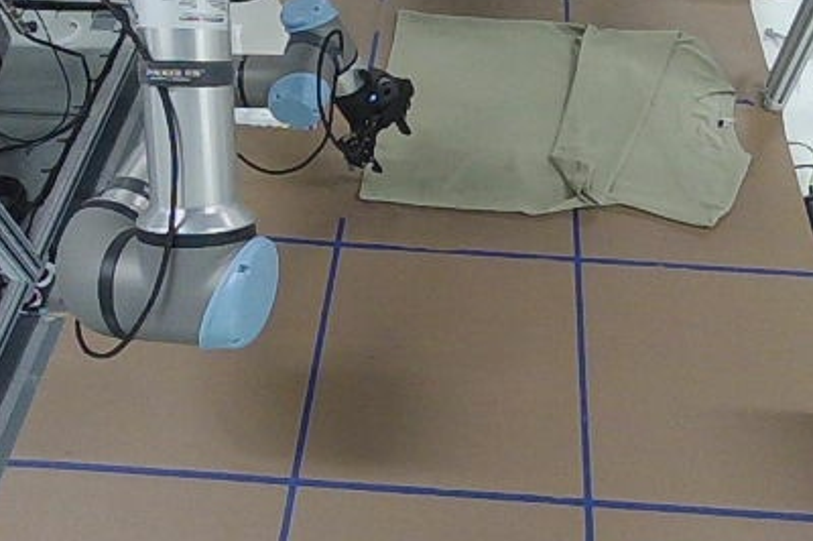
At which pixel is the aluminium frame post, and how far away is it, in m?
(775, 84), 1.383 m
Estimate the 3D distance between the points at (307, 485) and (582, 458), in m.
0.378
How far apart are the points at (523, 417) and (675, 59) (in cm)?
85.5
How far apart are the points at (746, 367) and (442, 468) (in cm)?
48.3
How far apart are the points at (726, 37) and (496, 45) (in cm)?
48.3
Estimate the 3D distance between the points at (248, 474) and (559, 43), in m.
1.046
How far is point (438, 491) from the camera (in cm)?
101.5
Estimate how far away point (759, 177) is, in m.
1.340
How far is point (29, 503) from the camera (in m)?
1.003
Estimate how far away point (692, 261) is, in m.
1.230
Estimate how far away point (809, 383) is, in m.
1.110
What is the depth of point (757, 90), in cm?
144.8
